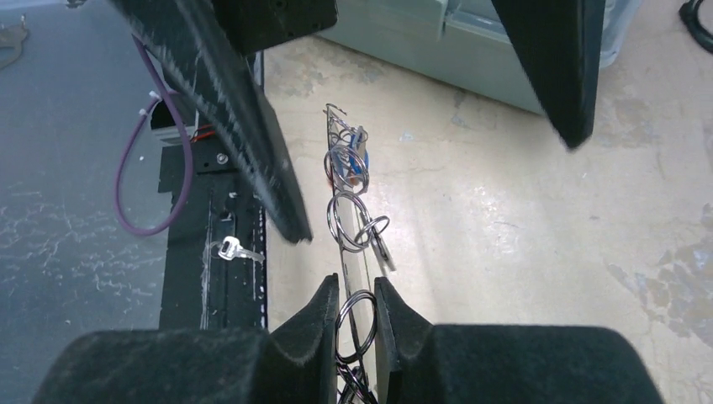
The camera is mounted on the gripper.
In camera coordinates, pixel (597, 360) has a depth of 33 millimeters.
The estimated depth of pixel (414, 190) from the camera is 431 millimeters.
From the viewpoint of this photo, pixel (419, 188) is 432 millimeters away.
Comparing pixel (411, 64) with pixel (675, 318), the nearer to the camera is pixel (675, 318).
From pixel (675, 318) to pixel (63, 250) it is 665 millimeters.
